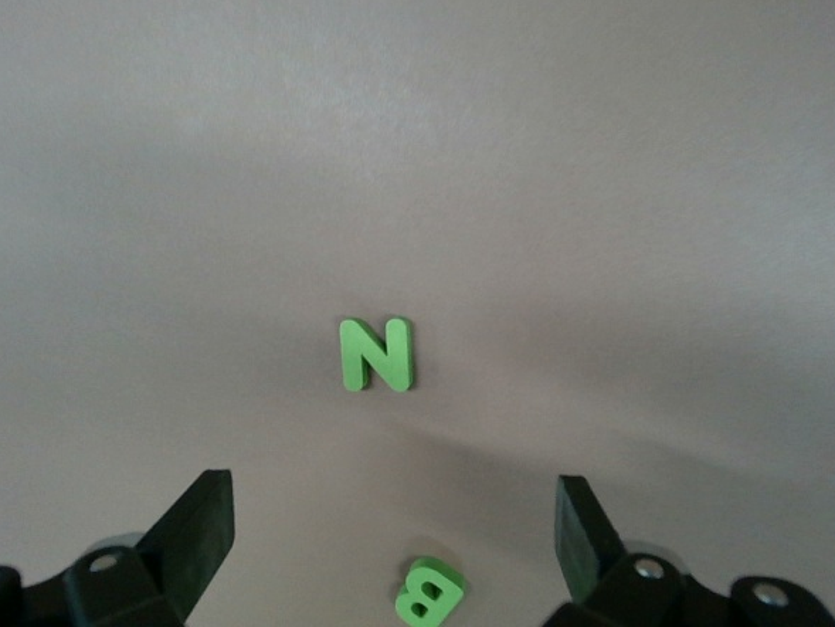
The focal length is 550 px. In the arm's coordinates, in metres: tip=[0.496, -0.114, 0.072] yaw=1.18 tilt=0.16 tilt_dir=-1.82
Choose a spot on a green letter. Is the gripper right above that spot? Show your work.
Green letter: pixel (363, 351)
Spot straight below the gripper: (436, 412)
Error right in the picture ≈ -0.030 m
Error up in the picture ≈ 0.029 m
Picture right, in the arm's axes = (cos(yaw), sin(yaw)) = (cos(1.18), sin(1.18)) = (0.381, 0.925)
Picture up, in the arm's axes = (-sin(yaw), cos(yaw)) = (-0.925, 0.381)
Move = error right × picture right + error up × picture up = -0.030 × (0.381, 0.925) + 0.029 × (-0.925, 0.381) = (-0.038, -0.017) m
Target = tip + move = (0.496, -0.114) + (-0.038, -0.017) = (0.458, -0.131) m
Distance to move = √((-0.038)² + (-0.017)²) = 0.042 m
Lined up (within 0.02 m)? 0.042 ≥ 0.02, so no
